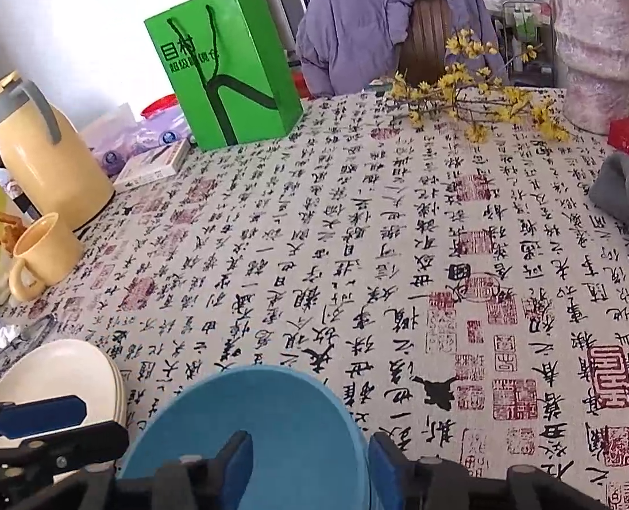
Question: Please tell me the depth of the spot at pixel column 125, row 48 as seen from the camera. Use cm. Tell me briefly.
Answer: Roughly 268.3 cm.

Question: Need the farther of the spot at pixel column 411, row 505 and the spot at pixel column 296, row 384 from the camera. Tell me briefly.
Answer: The spot at pixel column 296, row 384 sits farther back.

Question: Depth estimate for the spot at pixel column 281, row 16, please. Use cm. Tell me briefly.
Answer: The depth is 382.8 cm.

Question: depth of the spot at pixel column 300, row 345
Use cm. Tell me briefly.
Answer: 36.7 cm from the camera.

